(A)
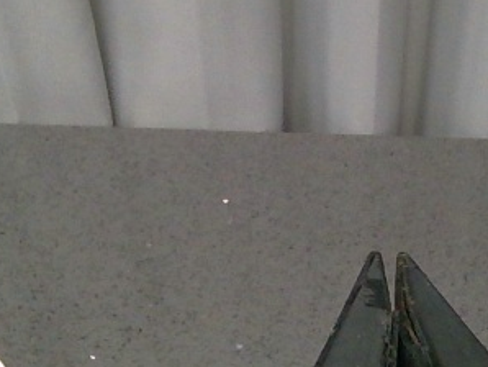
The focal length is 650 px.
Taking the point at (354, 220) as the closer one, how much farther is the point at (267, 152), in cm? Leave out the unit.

8.6

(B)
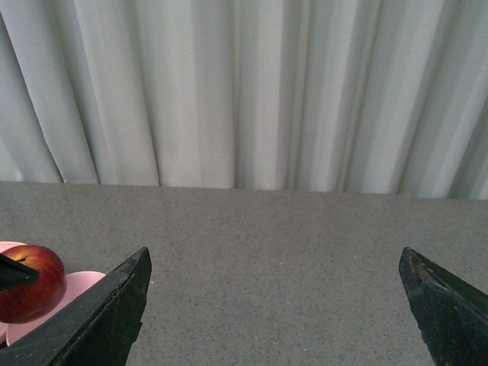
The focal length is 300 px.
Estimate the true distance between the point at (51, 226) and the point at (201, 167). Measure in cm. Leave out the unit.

31.7

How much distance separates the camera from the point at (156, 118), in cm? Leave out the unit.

64.2

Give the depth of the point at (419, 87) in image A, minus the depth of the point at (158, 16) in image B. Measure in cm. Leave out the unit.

13.9

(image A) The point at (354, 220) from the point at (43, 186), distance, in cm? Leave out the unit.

28.2

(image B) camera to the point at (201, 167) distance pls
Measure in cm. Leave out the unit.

68.6

